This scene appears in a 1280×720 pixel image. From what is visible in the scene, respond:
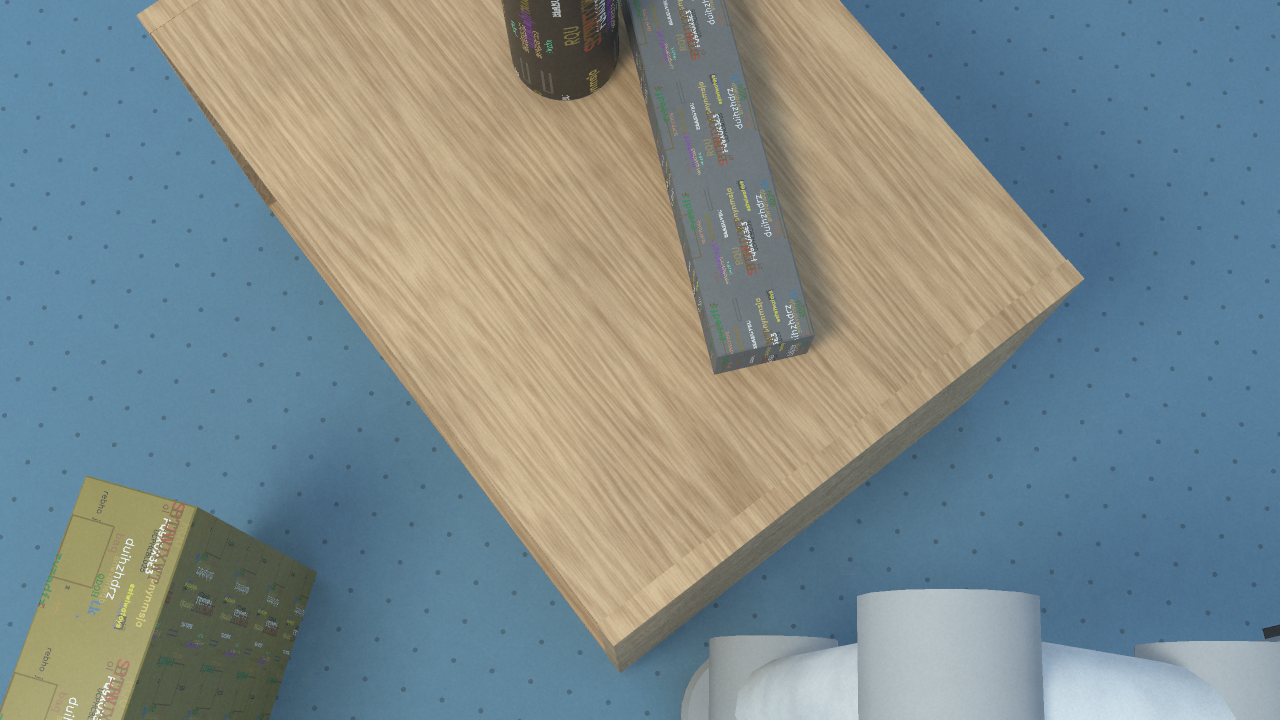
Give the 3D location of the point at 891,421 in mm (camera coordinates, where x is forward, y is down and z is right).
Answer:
(739, 29, 117)

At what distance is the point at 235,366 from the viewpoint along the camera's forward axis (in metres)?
1.023

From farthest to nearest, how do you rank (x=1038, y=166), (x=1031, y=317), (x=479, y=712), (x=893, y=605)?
(x=1038, y=166) > (x=479, y=712) > (x=1031, y=317) > (x=893, y=605)

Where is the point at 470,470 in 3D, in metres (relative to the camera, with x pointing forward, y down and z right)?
(0.995, 0.069, -0.107)

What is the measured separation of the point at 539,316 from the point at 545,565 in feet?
0.898

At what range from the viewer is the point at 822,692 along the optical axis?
2.079 feet

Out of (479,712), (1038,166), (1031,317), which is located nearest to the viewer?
(1031,317)

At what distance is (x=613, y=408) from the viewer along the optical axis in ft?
2.429

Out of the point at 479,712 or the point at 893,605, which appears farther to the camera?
the point at 479,712

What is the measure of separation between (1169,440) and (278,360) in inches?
22.63

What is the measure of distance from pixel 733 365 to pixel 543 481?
10.3 centimetres

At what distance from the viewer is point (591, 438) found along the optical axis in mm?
737

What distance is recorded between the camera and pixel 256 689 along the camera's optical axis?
91.9 centimetres

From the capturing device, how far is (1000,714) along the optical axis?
532mm

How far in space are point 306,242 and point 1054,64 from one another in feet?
1.691

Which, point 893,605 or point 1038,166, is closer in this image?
point 893,605

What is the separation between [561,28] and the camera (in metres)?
0.695

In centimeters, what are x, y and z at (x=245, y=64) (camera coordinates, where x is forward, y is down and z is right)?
(78.1, -14.6, -19.5)

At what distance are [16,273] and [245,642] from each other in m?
0.333

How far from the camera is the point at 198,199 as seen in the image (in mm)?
1051

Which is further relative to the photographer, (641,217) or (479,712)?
(479,712)

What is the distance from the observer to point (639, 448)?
736 millimetres

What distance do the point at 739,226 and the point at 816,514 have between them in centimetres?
27.4
